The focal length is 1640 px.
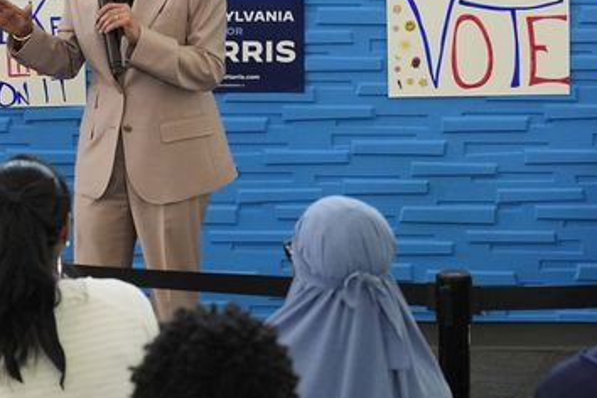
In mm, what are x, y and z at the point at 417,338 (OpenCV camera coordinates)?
(206, 241, 2840)

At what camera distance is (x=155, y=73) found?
14.6 ft

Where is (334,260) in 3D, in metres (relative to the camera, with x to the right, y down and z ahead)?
(0.06, 0.10, 2.79)

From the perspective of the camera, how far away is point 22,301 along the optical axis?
280cm

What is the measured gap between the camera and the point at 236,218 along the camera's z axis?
6261mm

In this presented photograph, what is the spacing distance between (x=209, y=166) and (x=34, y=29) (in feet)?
2.06

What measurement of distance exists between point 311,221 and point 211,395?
0.97 m

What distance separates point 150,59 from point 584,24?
2307 mm

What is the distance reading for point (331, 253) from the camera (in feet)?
9.15

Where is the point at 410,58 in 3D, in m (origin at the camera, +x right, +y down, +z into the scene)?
(0.42, -0.53, 6.19)

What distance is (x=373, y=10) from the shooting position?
20.3 ft

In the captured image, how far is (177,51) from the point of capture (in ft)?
14.7

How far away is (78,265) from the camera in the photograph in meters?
4.21

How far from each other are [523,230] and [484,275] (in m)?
0.23

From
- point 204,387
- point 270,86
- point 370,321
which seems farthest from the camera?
point 270,86

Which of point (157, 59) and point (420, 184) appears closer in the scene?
point (157, 59)

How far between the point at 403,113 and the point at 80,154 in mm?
1836

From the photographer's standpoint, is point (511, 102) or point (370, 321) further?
point (511, 102)

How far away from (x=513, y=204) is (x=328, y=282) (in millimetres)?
3559

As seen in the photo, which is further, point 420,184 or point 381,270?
point 420,184

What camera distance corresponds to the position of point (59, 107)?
243 inches

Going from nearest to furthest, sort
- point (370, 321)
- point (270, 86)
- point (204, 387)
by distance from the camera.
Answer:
point (204, 387) → point (370, 321) → point (270, 86)

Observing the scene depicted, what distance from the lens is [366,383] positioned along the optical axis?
272 centimetres
